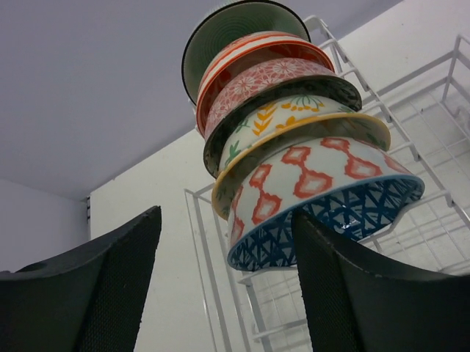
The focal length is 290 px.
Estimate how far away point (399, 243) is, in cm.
38.9
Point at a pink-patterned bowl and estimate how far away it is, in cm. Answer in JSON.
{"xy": [265, 75], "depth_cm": 16.4}
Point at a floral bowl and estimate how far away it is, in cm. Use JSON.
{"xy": [356, 193], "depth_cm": 20.3}
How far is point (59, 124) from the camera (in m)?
0.557
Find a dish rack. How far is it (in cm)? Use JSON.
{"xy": [255, 312], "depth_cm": 44.2}
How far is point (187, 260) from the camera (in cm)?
54.4
